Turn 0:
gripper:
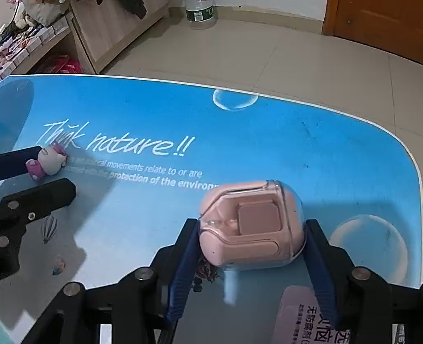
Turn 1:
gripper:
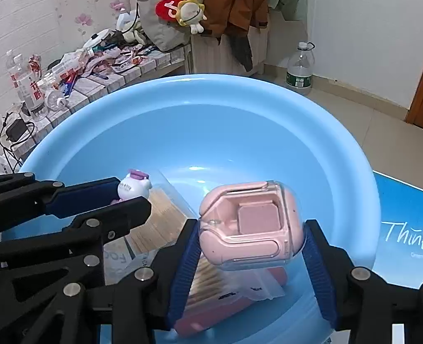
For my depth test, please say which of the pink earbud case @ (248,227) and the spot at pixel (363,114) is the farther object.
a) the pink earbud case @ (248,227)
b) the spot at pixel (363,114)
b
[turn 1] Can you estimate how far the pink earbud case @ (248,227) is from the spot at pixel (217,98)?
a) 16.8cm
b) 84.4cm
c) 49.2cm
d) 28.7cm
a
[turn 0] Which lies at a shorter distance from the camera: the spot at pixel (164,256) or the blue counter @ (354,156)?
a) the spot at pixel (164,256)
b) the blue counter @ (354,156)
a
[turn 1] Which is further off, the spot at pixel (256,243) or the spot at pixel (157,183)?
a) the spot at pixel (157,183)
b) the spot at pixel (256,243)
a
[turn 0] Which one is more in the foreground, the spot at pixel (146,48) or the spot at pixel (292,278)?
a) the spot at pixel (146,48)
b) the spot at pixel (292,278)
b
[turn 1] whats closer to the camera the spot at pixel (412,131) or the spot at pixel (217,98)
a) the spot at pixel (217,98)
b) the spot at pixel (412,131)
a
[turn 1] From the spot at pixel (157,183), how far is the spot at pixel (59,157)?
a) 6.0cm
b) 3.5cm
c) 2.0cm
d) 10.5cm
d
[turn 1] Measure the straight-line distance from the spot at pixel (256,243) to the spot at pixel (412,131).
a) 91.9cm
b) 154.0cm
b
